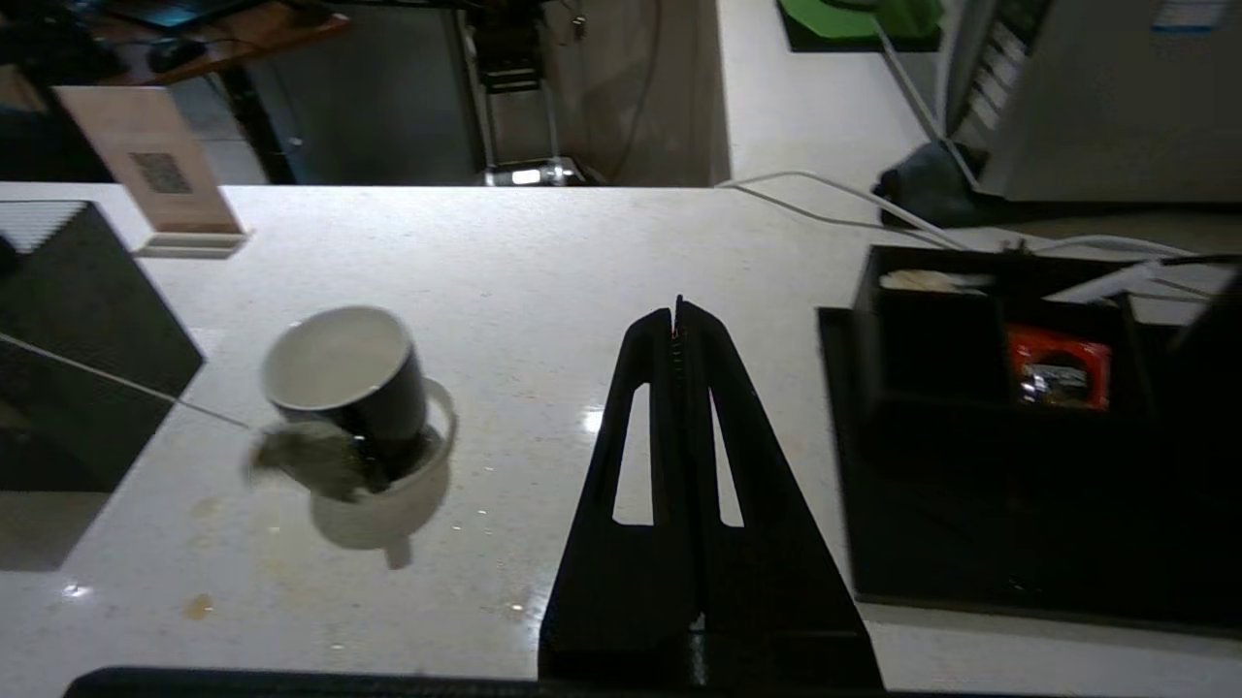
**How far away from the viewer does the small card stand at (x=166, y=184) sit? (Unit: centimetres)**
Depth: 60.5 centimetres.

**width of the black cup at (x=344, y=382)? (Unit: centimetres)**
10.0 centimetres wide.

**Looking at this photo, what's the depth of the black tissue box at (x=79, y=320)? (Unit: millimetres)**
The depth is 408 millimetres.

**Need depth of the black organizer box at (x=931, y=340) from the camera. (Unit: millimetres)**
411 millimetres from the camera.

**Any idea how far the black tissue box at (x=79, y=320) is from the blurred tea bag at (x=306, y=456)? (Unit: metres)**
That's roughly 0.188 metres.

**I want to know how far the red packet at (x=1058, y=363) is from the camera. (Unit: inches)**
Approximately 15.6 inches.

